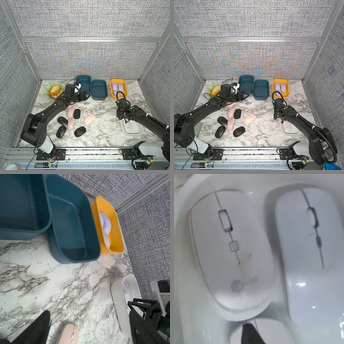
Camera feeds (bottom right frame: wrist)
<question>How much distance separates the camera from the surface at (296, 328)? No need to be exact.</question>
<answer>20 centimetres</answer>
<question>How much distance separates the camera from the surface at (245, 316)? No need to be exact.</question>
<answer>16 centimetres</answer>
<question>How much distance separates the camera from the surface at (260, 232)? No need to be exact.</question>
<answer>16 centimetres</answer>
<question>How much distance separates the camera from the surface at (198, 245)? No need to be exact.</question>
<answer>15 centimetres</answer>
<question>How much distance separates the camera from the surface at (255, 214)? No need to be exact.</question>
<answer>18 centimetres</answer>
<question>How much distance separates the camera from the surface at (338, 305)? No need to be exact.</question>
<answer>19 centimetres</answer>
